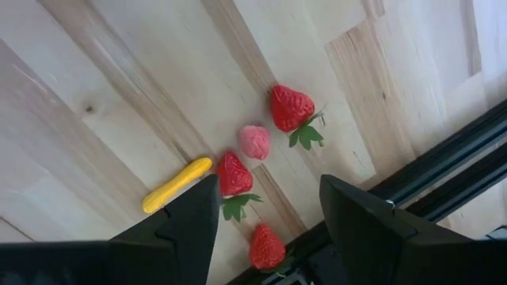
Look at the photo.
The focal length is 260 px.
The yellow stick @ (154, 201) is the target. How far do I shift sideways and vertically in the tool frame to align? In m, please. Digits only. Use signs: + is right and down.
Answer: [-0.088, 0.059]
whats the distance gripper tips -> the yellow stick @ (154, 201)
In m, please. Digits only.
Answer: 0.131
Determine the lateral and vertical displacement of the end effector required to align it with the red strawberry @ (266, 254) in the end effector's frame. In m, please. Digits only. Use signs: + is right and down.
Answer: [0.001, 0.117]
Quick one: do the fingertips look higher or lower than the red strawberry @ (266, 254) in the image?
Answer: higher
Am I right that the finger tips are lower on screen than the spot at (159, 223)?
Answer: no
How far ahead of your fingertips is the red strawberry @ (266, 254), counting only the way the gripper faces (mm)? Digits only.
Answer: 82
